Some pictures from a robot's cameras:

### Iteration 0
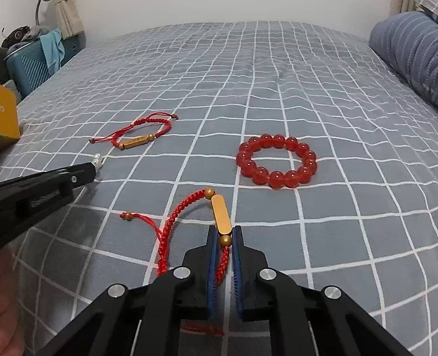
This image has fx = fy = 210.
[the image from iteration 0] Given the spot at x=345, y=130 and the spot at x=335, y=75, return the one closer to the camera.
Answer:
The spot at x=345, y=130.

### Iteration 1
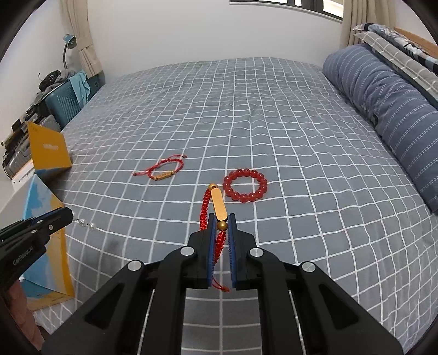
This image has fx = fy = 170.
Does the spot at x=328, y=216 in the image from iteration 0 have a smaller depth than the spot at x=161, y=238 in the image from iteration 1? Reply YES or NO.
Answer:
YES.
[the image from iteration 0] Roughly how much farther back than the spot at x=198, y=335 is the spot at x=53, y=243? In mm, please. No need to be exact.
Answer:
41 millimetres.
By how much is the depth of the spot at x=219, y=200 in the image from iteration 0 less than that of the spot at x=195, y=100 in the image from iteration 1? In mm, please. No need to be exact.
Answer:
425 millimetres.
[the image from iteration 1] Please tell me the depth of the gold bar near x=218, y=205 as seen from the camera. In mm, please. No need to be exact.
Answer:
128 millimetres.
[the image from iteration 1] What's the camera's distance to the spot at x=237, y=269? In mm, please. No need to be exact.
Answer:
66 millimetres.
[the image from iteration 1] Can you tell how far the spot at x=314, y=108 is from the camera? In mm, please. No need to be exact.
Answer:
499 millimetres.
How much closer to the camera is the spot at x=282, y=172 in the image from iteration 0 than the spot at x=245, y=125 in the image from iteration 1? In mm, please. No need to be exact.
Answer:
251 millimetres.
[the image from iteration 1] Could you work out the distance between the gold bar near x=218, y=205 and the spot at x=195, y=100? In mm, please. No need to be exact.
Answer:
540 millimetres.
